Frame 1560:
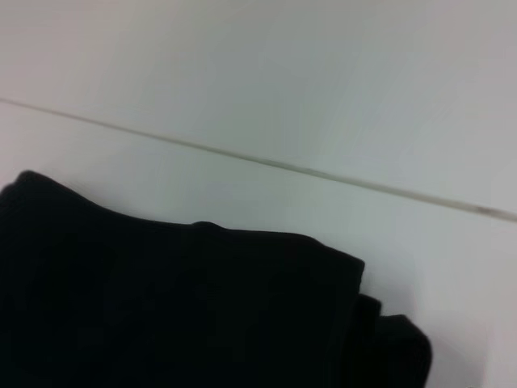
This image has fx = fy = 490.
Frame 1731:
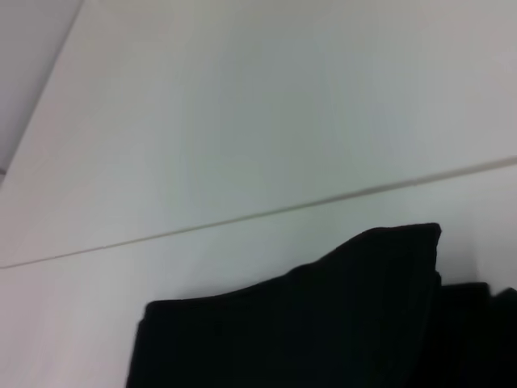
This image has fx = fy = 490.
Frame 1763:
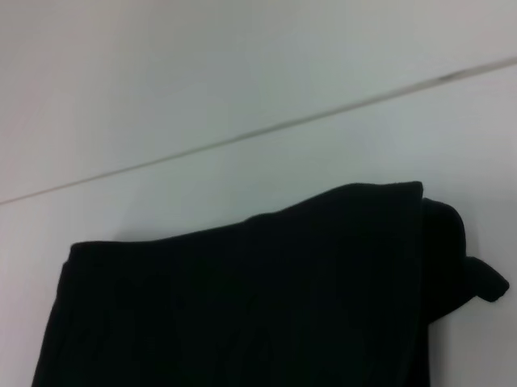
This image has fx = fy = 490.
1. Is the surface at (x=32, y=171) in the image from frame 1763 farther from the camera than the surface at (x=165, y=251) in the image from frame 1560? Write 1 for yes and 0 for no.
1
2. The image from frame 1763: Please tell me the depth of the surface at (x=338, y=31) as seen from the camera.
35.5 centimeters.
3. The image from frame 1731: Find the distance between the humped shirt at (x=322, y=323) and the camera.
29.3 centimeters.
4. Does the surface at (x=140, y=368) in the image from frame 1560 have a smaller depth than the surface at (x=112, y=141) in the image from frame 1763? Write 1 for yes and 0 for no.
1
